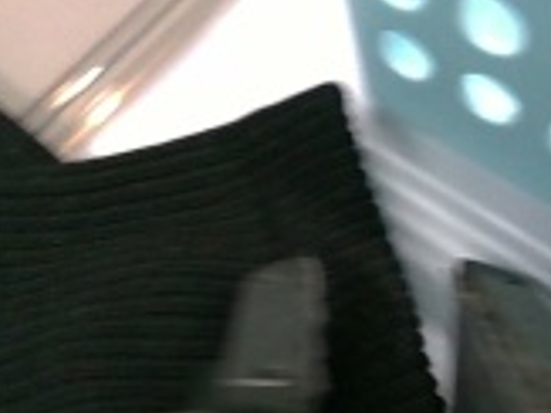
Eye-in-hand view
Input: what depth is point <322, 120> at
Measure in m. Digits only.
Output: 0.115
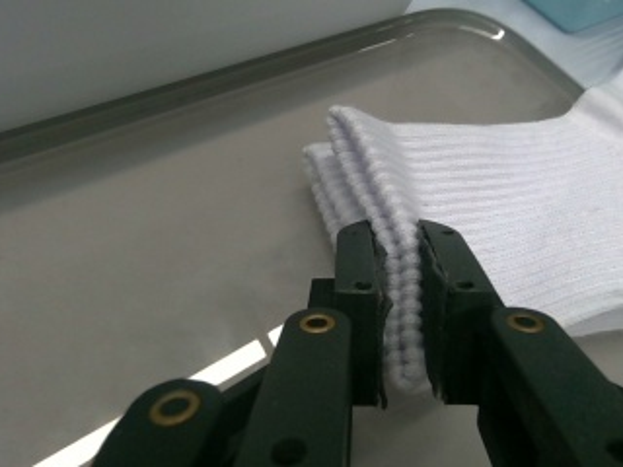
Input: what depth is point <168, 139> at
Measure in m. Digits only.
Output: 0.144
